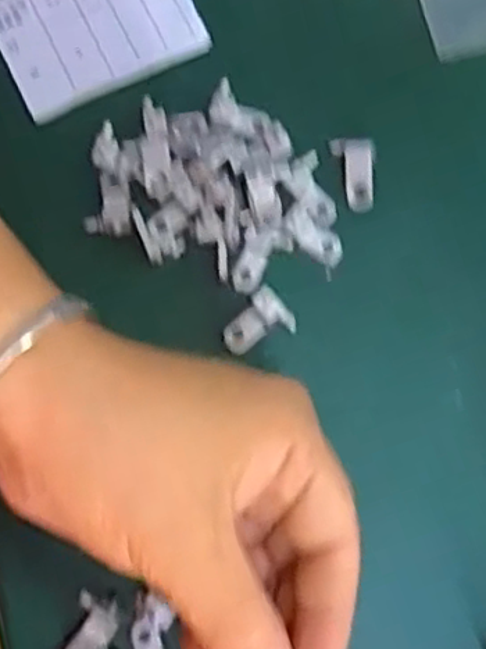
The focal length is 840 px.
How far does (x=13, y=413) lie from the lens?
0.219m

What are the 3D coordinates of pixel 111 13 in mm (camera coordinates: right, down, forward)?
(-53, -126, 335)

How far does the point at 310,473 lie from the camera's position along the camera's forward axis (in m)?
0.232

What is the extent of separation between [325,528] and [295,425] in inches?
1.15

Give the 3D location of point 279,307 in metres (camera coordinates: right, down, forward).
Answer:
(0.013, -0.006, 0.303)

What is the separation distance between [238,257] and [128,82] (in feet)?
0.275

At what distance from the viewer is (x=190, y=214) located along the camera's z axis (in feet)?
1.029

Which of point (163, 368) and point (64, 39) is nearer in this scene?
point (163, 368)

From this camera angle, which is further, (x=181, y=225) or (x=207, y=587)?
(x=181, y=225)

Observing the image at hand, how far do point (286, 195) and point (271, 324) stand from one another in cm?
4.8

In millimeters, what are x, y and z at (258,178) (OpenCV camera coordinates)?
(6, -53, 304)

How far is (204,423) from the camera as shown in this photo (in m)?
0.222

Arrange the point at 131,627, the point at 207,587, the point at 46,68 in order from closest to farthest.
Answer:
the point at 207,587, the point at 131,627, the point at 46,68

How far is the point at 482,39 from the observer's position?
328 millimetres

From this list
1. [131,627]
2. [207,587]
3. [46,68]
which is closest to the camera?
[207,587]

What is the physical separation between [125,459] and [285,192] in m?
0.132

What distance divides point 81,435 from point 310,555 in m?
0.072

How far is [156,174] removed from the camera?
0.309 meters

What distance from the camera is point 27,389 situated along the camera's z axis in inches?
8.64

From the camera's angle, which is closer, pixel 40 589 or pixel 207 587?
pixel 207 587

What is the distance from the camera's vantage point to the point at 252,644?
22.3 centimetres

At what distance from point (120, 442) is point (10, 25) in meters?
0.203

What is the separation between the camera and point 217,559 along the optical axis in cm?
21.4
